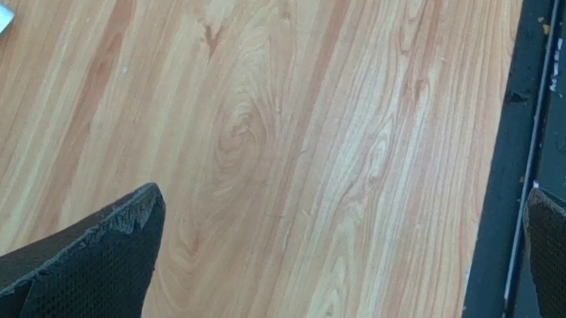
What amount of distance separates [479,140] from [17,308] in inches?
13.94

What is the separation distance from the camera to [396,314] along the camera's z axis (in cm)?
37.9

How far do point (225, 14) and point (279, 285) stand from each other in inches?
7.27

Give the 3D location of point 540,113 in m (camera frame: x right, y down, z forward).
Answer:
(0.178, -0.032, 0.405)

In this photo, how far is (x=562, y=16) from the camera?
1.363ft

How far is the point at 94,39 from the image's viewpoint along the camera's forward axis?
1.375 feet

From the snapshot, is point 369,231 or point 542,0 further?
point 542,0

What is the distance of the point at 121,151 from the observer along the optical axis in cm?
40.4

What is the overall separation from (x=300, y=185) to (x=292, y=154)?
21mm

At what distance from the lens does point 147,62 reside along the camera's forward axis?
1.362 feet

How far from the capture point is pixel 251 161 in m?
0.400

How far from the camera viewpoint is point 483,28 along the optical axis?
1.362ft

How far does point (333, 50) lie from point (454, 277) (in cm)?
16.9

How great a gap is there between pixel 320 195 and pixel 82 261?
0.291 metres

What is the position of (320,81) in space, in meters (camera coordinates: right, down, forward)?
(0.026, -0.053, 0.410)

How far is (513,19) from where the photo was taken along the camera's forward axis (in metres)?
0.416

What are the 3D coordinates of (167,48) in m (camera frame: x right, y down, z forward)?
(-0.077, -0.075, 0.417)

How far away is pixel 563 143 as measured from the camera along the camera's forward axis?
39.6 cm

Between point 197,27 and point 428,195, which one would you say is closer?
point 428,195

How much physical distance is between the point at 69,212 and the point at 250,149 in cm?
11.8
